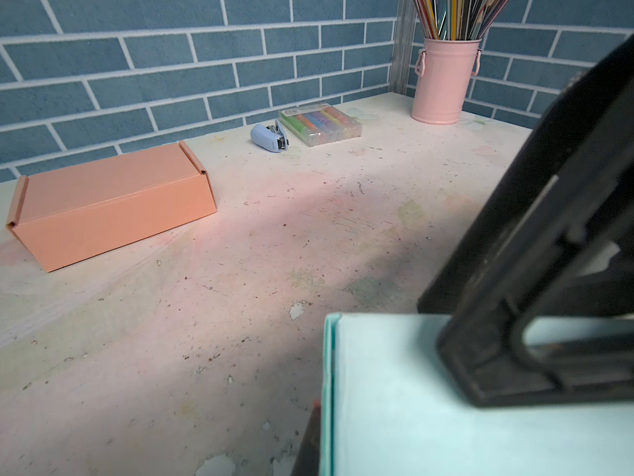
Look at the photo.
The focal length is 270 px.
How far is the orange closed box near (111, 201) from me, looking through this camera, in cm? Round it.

25

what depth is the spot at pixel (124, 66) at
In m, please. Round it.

0.44

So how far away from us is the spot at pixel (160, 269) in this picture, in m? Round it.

0.25

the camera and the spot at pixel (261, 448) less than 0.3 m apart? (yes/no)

Yes.

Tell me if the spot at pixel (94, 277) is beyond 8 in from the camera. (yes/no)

Yes.

